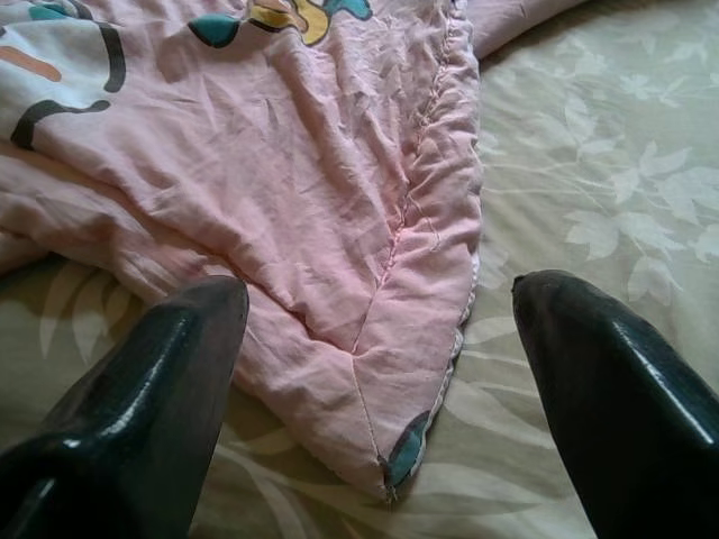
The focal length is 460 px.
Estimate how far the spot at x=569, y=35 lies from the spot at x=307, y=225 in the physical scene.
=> Estimated: 30.5 centimeters.
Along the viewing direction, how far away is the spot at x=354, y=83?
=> About 29.8 centimeters.
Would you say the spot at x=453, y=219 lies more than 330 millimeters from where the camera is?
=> no
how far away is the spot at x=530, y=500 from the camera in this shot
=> Its depth is about 20.4 centimeters.
